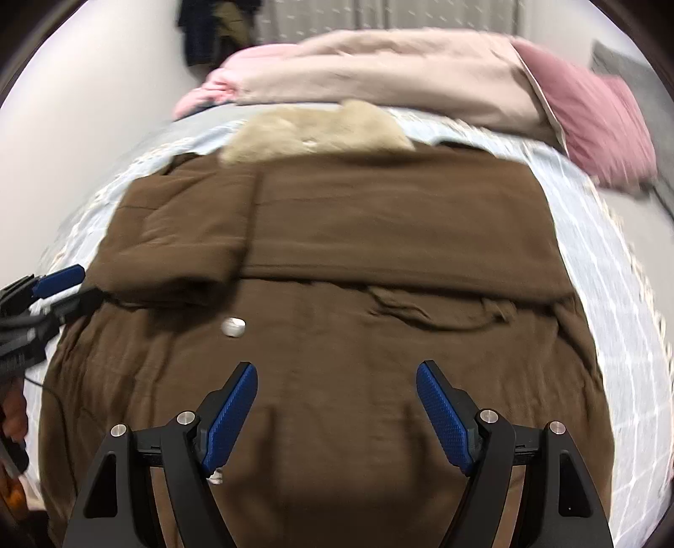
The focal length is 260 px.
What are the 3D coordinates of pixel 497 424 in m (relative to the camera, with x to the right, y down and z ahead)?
(0.053, 0.043, 0.066)

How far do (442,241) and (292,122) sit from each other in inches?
11.28

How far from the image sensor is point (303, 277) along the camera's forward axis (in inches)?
7.92

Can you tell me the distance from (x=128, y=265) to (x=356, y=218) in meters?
0.21

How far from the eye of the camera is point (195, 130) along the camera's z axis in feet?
1.65

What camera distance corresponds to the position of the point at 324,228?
0.21m

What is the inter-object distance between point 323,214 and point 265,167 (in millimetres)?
110

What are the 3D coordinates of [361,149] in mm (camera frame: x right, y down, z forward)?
(28, -167, 267)

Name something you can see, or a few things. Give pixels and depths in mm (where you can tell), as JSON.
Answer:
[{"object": "beige quilt", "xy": [399, 71]}, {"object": "silver snap", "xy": [232, 326], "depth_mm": 185}, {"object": "pale fur collar", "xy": [311, 130], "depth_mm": 321}, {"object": "pink pillow", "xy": [598, 122]}, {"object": "coat", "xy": [378, 236], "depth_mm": 208}, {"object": "bed", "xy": [598, 236]}]

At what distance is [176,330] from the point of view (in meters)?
0.19

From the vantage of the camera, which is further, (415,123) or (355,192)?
(415,123)

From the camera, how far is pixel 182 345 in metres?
0.18

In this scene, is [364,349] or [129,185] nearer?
[364,349]

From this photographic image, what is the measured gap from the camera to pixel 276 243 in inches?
8.43

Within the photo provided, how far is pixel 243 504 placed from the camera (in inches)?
4.51

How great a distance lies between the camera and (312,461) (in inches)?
5.15

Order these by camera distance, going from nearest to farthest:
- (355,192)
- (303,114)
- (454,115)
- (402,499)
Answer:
(402,499) → (355,192) → (303,114) → (454,115)

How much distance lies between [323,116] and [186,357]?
0.38 meters
